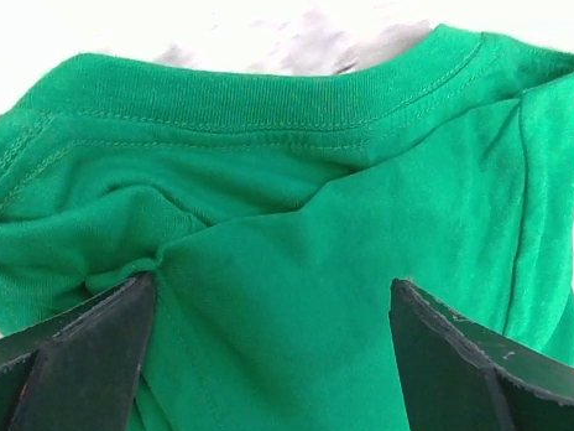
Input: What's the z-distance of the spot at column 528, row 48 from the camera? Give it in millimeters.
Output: 191 mm.
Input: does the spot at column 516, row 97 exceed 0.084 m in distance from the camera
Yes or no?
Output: Yes.
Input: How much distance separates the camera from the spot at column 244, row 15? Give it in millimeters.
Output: 160 mm.
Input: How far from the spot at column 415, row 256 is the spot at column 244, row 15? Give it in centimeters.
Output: 10.4 cm.
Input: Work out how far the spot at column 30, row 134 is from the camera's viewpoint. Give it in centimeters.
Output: 13.1 cm.
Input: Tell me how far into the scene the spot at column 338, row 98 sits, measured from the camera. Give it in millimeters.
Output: 161 mm.
